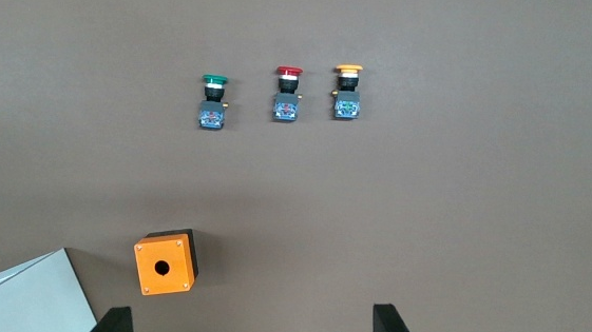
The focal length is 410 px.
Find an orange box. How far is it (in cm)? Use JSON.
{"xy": [164, 254], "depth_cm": 58.9}
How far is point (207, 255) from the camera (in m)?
0.653
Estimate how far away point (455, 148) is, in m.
0.628
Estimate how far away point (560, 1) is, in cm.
60.1
